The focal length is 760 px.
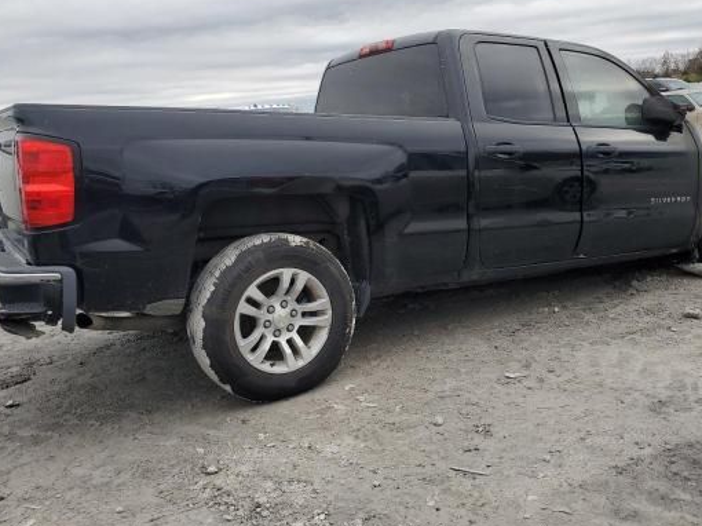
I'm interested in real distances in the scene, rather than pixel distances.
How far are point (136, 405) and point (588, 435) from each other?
2174mm

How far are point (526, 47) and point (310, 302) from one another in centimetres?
226

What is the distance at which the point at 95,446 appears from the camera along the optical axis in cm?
339

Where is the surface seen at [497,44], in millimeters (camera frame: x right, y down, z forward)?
(891, -1327, 4602)

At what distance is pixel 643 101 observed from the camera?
517cm

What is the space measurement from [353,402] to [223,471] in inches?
31.8

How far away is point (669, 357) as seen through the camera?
3977 millimetres

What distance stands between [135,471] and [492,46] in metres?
3.12

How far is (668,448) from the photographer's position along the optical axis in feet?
9.74

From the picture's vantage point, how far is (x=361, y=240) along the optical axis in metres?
3.95

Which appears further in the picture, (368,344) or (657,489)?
(368,344)

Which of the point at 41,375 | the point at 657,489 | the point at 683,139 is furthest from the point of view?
the point at 683,139

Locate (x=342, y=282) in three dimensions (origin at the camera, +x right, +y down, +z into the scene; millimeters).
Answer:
(-43, 97, 3736)

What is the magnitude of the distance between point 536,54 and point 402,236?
167 centimetres

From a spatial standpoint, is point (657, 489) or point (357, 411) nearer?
point (657, 489)

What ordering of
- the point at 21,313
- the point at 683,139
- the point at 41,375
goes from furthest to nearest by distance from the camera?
the point at 683,139 > the point at 41,375 > the point at 21,313

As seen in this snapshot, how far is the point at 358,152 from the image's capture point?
12.5ft

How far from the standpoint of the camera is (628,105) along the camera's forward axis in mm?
5169

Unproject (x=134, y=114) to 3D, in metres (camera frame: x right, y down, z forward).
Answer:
(-0.93, -0.64, 3.28)

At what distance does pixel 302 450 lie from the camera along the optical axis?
317 centimetres

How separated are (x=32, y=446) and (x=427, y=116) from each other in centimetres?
266

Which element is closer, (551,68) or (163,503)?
(163,503)

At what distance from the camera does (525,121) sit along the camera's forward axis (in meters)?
4.52
